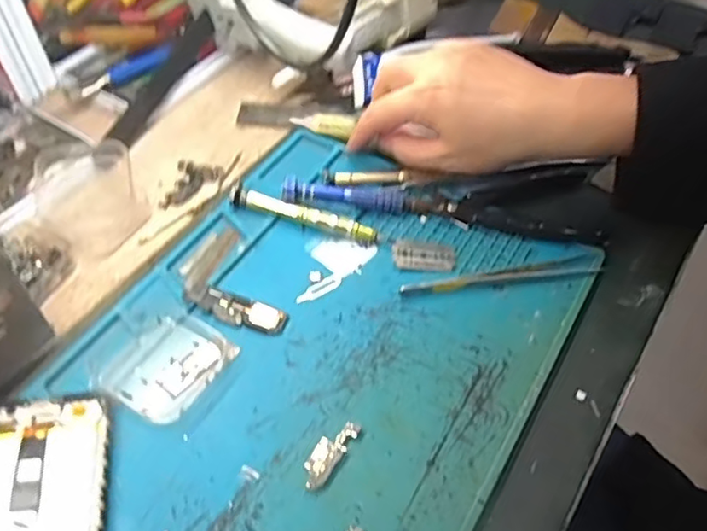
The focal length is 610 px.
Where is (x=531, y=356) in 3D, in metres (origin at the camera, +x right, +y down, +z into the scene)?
(0.107, 0.056, 0.358)

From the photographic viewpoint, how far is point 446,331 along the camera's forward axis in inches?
14.62

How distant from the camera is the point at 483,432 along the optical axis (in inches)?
12.80

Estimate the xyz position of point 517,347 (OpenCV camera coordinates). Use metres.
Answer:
(0.100, 0.051, 0.363)

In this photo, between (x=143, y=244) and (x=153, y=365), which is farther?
(x=143, y=244)

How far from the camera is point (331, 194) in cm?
43.1

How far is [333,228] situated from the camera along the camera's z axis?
418 millimetres

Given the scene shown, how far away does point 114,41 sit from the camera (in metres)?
0.564

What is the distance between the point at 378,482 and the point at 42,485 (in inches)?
6.65

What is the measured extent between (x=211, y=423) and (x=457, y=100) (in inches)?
9.65

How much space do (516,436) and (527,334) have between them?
0.071 meters

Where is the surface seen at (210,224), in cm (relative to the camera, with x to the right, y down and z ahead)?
(-9.9, -2.6, 43.2)

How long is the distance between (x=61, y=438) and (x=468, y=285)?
25.4 cm

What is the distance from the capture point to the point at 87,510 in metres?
0.287

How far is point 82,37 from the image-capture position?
554 millimetres

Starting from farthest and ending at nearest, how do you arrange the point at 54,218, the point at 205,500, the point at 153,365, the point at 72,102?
the point at 72,102 → the point at 54,218 → the point at 153,365 → the point at 205,500

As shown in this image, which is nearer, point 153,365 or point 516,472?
point 516,472

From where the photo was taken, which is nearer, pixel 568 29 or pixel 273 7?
pixel 273 7

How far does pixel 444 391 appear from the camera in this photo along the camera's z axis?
34.3 centimetres

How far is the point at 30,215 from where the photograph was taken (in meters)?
0.420

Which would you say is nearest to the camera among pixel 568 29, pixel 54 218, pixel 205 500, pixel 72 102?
pixel 205 500

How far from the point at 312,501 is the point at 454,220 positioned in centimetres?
22.1

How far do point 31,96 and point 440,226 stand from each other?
0.348 metres
